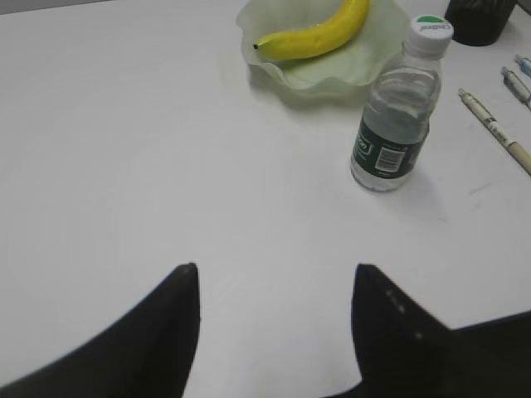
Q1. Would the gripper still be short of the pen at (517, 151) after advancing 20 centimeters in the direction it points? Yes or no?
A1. Yes.

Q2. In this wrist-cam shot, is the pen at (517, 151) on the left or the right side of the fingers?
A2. Right.

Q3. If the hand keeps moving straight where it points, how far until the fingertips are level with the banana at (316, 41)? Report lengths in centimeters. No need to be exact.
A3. ~44 centimeters.

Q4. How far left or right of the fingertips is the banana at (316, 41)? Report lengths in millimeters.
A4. 59 millimeters to the right.

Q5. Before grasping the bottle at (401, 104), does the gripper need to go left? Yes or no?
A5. No.

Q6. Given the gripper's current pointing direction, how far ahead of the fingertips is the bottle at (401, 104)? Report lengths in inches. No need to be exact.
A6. ~9 inches.

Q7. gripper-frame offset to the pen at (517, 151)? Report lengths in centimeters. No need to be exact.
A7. 26 centimeters to the right, 5 centimeters down, 32 centimeters forward.

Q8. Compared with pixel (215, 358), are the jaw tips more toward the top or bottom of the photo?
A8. Top.

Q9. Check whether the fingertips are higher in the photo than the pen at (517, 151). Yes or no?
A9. No.

